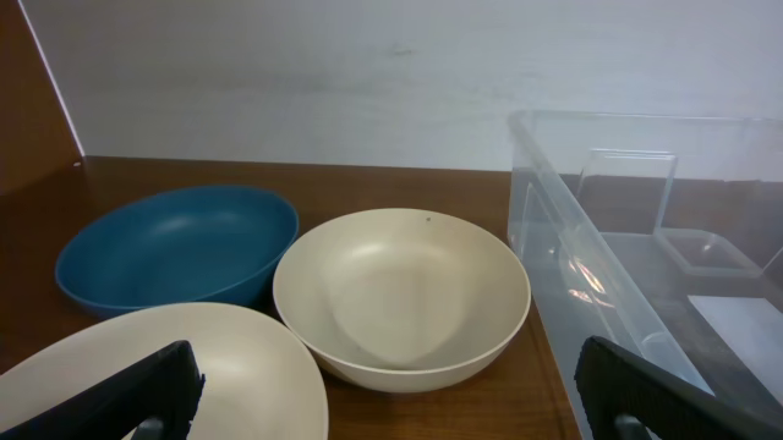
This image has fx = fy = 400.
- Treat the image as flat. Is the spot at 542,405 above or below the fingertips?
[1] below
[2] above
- [1] below
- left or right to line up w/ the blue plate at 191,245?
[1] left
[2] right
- [1] left
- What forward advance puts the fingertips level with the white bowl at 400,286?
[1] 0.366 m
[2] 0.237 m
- [2] 0.237 m
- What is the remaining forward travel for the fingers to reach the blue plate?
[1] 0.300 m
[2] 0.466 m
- [1] 0.300 m
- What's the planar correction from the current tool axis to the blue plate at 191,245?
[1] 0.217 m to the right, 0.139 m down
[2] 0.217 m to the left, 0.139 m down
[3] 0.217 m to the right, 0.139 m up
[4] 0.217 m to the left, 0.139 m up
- [2] 0.217 m to the left, 0.139 m down
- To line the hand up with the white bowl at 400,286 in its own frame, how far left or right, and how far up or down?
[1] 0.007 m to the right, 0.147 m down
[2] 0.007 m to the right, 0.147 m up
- [1] 0.007 m to the right, 0.147 m down
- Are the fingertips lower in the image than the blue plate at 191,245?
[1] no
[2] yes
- [2] yes
